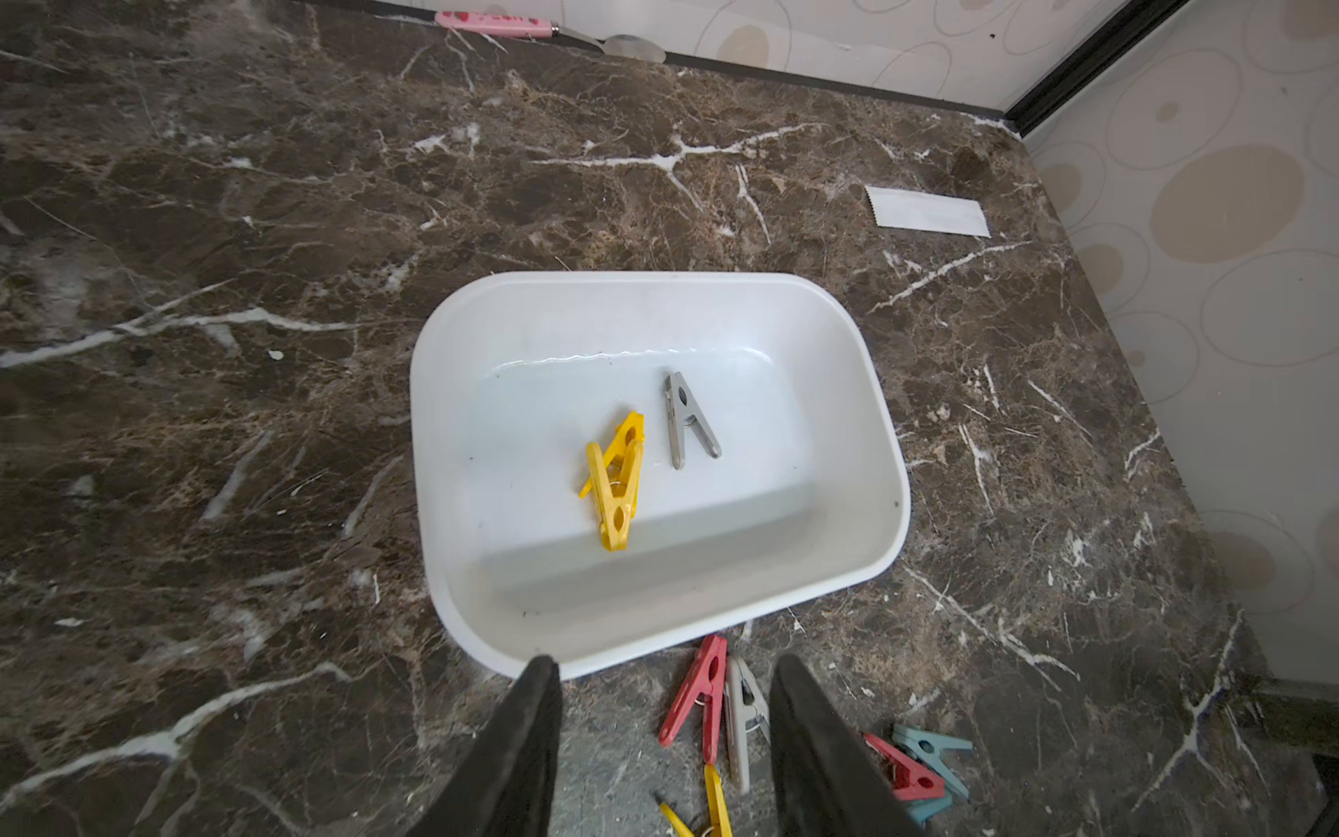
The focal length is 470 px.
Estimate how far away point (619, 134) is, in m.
0.347
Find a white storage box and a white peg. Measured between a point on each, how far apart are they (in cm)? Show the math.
White storage box: at (426, 434), depth ≈ 18.3 cm
White peg: at (738, 730), depth ≈ 24.3 cm
Gap across the image ≈ 19.6 cm
Depth gap = 24.3 − 18.3 = 6.0 cm
Distance = √(gap across the image² + depth gap²) = √(19.6² + 6.0²) = 20.5 cm
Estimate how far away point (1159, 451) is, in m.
0.477
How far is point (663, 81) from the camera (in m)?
0.380
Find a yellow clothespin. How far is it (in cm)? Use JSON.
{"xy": [616, 481], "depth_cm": 25.6}
